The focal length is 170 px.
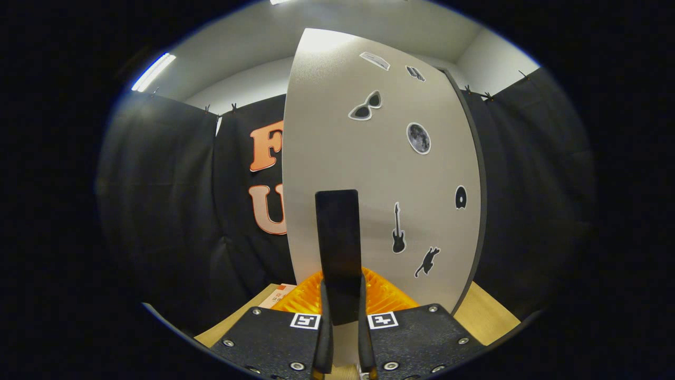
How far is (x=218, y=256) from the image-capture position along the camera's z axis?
780mm

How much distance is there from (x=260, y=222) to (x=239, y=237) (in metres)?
0.206

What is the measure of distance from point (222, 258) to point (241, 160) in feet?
2.277

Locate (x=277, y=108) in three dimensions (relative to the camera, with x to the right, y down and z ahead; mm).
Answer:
(-399, -616, 867)

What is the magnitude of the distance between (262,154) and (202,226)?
599 millimetres

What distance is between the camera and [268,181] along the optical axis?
0.852m

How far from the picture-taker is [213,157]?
2.848 feet

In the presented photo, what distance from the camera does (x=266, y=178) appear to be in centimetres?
85.6

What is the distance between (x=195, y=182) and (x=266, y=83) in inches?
38.28

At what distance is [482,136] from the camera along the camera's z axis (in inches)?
27.64

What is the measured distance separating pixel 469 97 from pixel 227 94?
1861 mm

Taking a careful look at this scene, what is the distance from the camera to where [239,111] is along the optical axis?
0.903 m

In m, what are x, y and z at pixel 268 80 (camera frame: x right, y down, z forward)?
(-0.575, -1.036, 0.948)

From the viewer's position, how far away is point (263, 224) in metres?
0.851

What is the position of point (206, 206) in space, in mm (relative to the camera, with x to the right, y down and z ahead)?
(-809, 62, 791)

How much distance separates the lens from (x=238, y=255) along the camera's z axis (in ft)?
2.830

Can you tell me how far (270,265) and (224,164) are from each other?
752 millimetres

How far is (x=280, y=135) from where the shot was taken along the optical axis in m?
0.854

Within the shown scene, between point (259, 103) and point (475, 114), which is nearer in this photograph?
point (475, 114)
